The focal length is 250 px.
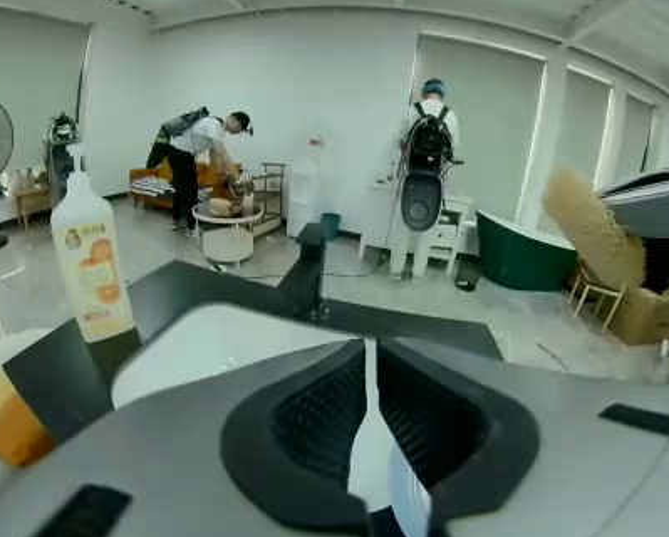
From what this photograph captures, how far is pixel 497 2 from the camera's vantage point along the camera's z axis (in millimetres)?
1323

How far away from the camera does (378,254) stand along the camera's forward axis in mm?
2763

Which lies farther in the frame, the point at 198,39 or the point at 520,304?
the point at 198,39

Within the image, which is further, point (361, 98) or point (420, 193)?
point (361, 98)

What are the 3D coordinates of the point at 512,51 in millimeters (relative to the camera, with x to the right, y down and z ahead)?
(1970, -2358, 1738)

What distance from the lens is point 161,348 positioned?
1.324 ft

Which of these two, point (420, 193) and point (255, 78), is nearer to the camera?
point (420, 193)

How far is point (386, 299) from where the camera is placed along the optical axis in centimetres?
203.2

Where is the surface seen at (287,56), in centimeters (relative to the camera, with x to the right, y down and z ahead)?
(-62.3, -243.5, 230.7)

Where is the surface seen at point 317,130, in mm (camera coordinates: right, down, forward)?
(-215, -1529, 2542)

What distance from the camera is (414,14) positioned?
1.81 meters

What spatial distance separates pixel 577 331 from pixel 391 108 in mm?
2863

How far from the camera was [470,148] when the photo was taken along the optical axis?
239.5cm

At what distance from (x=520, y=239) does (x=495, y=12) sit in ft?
7.81

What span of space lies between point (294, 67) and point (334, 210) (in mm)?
1791

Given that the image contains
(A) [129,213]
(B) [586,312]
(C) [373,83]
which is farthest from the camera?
(A) [129,213]

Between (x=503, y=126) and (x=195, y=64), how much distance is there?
4067mm

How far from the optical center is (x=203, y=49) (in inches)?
95.20

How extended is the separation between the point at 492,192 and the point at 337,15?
2786 mm

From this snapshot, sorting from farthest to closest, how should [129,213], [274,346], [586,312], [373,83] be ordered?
[129,213] > [373,83] > [586,312] > [274,346]

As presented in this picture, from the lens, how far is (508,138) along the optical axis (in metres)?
2.23

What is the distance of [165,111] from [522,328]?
16.157 ft

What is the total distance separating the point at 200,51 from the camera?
2.43m
